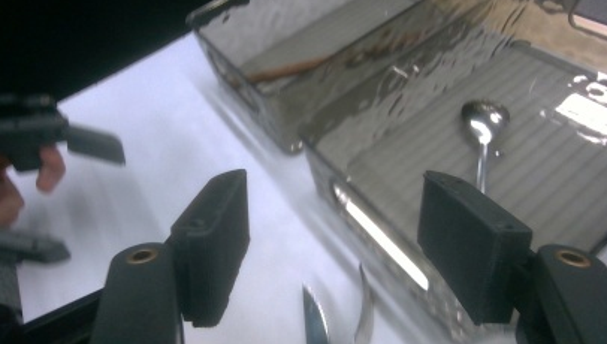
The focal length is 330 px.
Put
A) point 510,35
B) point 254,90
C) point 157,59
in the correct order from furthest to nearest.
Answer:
point 157,59, point 510,35, point 254,90

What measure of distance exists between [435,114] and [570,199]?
0.384 ft

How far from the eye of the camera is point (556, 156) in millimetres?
247

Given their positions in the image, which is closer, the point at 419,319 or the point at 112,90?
the point at 419,319

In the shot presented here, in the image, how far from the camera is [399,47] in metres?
0.275

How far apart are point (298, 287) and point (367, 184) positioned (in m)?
0.096

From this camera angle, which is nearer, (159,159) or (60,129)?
(60,129)

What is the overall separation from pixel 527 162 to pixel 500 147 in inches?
0.86

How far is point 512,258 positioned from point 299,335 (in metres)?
0.175

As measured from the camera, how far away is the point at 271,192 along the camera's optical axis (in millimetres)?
277

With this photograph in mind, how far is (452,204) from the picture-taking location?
8.5 centimetres

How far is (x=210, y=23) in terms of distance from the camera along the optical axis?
32.0 cm

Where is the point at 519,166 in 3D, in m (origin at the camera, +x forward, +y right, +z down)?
(0.247, 0.166, -0.004)

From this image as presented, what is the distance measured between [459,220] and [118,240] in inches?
11.03

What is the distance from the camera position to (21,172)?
0.228 metres

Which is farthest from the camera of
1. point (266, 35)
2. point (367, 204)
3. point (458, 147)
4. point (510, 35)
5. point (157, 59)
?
point (157, 59)

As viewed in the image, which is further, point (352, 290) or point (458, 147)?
point (458, 147)

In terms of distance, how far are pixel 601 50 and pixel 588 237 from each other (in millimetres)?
168

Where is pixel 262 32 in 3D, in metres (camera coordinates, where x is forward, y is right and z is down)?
(0.365, -0.046, -0.157)

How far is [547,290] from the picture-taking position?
60mm

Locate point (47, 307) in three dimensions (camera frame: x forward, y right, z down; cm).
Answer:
(25.4, -20.0, 10.6)

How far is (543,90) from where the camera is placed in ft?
0.925

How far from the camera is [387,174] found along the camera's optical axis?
0.263 m
